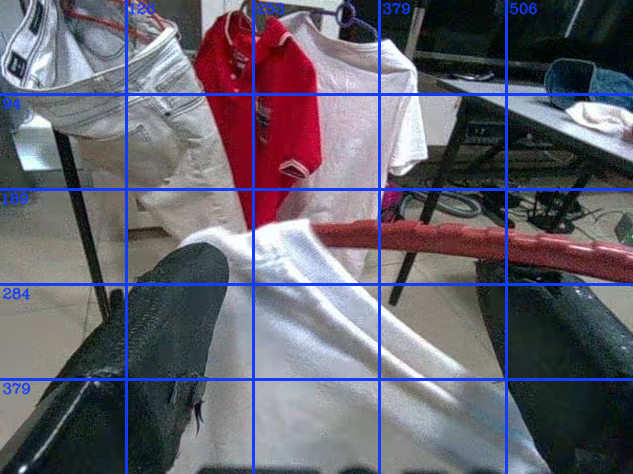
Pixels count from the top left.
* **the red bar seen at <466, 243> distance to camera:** 3.3 inches
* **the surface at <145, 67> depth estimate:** 22.5 inches
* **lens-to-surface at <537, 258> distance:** 3.0 inches
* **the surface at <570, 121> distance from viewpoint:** 30.9 inches
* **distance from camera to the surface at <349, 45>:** 30.0 inches
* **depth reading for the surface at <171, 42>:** 22.7 inches
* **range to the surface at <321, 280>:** 4.4 inches
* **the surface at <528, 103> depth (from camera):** 33.9 inches
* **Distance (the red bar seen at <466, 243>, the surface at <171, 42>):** 24.3 inches
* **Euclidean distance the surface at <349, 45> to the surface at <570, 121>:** 17.9 inches
